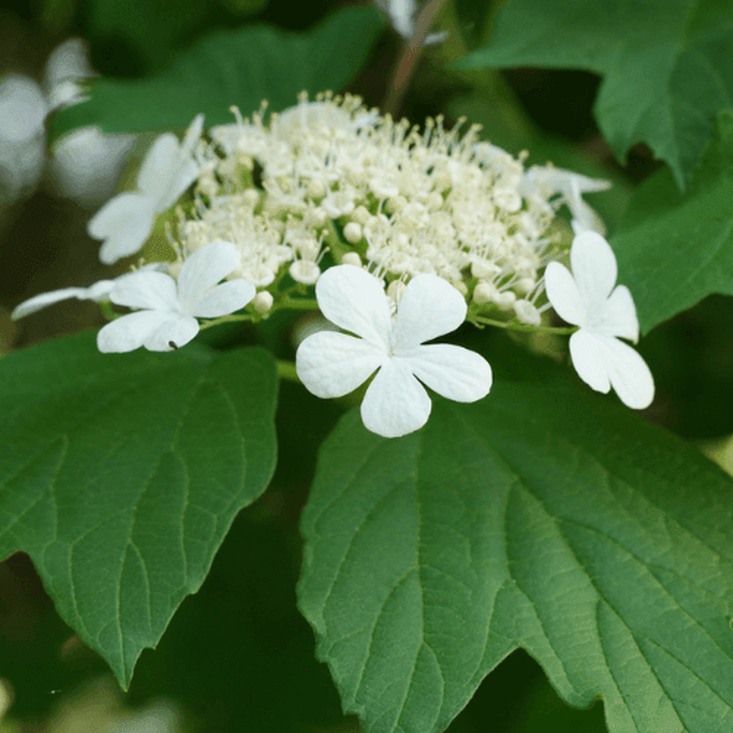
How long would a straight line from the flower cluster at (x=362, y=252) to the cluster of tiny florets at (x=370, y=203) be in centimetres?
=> approximately 0.6 cm
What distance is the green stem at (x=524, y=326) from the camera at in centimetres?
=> approximately 12.3 cm
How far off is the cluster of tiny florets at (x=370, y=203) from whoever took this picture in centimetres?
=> approximately 13.0 cm
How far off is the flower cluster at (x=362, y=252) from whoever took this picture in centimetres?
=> approximately 12.9 cm
